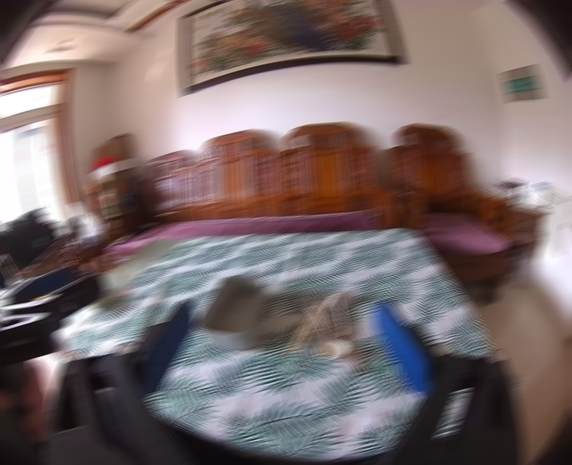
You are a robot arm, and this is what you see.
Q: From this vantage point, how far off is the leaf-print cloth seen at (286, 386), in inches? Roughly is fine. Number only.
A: 13
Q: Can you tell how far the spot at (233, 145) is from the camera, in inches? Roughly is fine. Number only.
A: 62
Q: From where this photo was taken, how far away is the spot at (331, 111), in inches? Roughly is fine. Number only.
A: 54
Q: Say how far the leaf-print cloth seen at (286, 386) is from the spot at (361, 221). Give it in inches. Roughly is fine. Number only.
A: 45
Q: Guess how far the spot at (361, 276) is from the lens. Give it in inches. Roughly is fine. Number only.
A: 24
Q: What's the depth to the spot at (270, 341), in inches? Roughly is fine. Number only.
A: 17
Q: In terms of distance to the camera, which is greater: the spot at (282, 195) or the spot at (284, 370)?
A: spot at (282, 195)
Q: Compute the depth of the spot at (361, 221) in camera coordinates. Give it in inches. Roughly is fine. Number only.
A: 51
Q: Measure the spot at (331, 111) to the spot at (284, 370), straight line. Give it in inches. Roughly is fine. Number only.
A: 63
